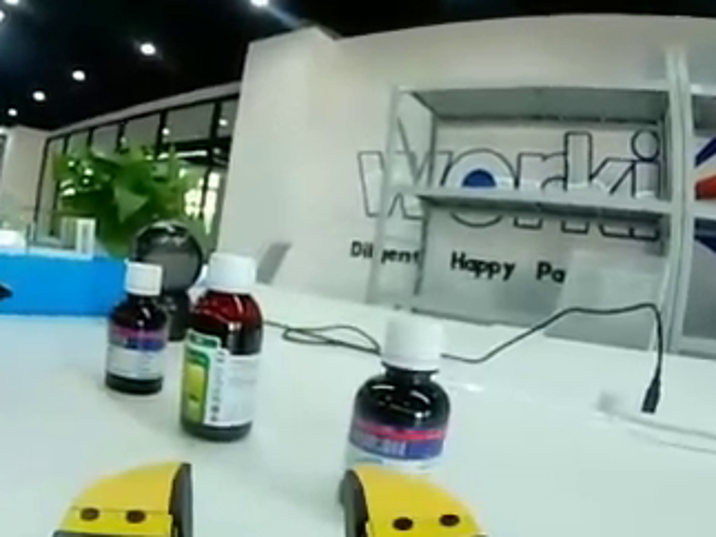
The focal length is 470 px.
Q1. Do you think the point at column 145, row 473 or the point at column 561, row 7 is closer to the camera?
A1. point at column 145, row 473

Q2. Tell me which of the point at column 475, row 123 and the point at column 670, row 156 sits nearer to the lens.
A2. point at column 670, row 156

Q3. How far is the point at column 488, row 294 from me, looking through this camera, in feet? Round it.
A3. 9

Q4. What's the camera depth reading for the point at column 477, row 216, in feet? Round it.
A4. 9

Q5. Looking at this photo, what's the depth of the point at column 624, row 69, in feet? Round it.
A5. 7

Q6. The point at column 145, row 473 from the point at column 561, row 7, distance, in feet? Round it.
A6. 11

